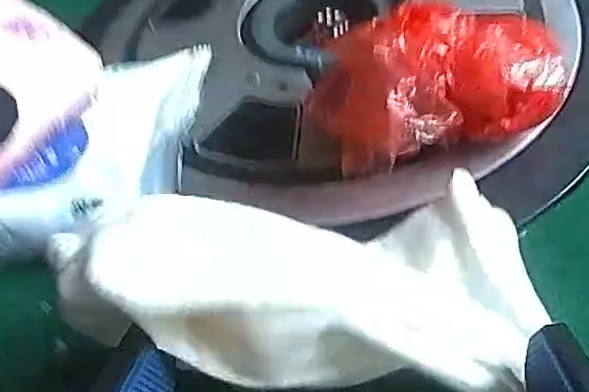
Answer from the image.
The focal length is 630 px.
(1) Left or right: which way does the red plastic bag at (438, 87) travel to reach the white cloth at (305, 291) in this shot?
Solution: left
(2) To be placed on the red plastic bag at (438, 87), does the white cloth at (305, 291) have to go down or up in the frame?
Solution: up
